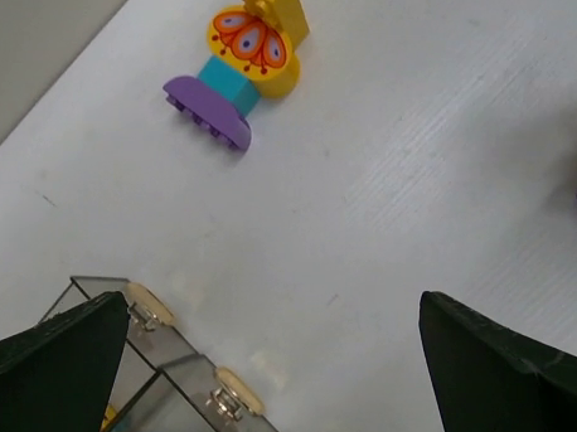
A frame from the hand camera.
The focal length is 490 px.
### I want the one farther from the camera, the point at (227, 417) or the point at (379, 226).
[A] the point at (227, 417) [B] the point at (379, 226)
B

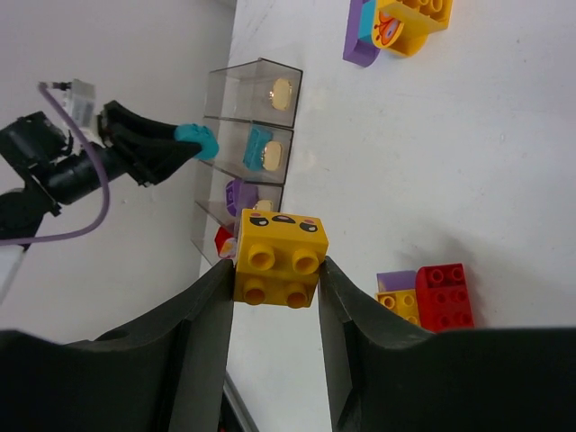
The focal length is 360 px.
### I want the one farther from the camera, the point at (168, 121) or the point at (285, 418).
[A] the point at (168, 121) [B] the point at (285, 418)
A

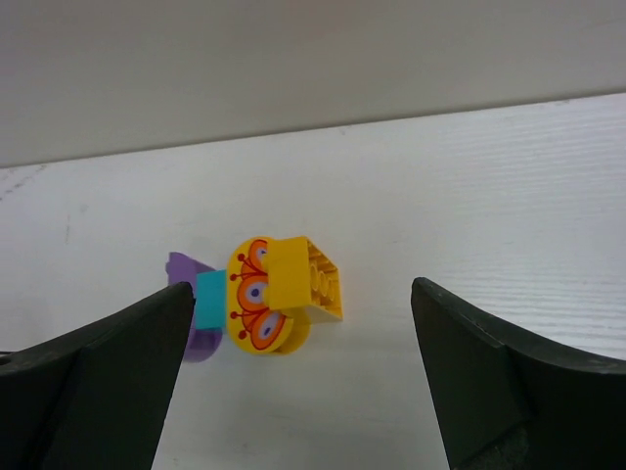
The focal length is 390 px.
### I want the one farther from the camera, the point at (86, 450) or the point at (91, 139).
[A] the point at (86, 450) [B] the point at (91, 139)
B

